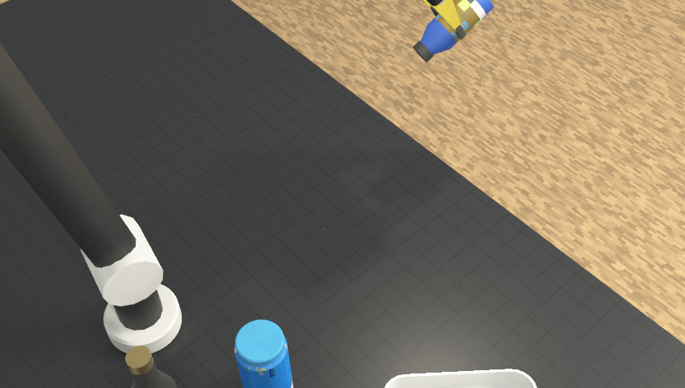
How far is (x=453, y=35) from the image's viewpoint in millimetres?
1201

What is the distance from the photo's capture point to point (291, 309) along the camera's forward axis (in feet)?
4.369

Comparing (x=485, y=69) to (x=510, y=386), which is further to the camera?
(x=485, y=69)

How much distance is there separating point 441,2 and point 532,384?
1.751 ft

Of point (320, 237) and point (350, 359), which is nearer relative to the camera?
point (350, 359)

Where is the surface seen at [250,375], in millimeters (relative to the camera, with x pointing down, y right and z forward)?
(238, -121, 1135)

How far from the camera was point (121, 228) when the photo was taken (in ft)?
3.688

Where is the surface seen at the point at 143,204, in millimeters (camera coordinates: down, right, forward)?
(17, -340, 1476)

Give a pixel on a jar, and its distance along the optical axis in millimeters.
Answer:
(262, 356), 1114 millimeters

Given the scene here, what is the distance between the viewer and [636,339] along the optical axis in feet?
4.207

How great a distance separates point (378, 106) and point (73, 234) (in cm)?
183.8

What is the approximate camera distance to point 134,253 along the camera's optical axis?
115.3 centimetres

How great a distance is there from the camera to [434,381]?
1.221 metres

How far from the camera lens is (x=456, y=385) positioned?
1.235 m

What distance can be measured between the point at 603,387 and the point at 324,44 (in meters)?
2.025

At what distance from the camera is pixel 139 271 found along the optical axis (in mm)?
1156

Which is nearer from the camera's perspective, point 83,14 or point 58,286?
point 58,286

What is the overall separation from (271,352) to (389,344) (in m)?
0.236
